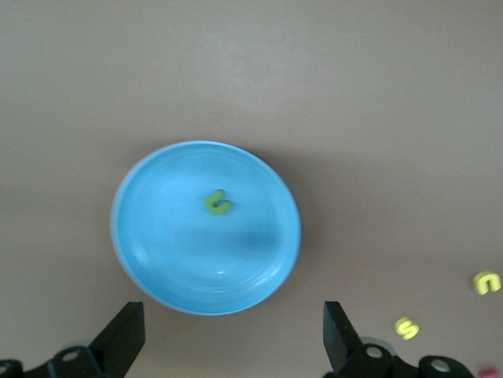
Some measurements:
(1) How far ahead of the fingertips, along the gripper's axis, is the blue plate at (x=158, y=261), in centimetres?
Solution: 18.1
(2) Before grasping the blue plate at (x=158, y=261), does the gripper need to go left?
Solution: yes
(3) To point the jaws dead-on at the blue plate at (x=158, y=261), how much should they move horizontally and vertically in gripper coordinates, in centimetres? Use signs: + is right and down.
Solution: (-9.9, 3.2)
